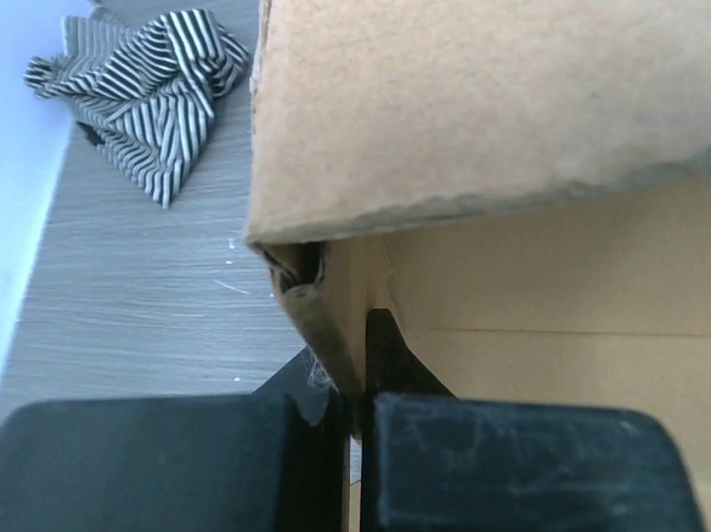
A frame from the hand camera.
viewer distance to pixel (543, 103) (mm):
62
pixel (164, 218) depth from viewpoint (mm):
458
relative depth pixel (162, 133) wrt pixel (326, 313) (mm):
377
Euclidean distance pixel (164, 218) to pixel (326, 313) (mm):
425
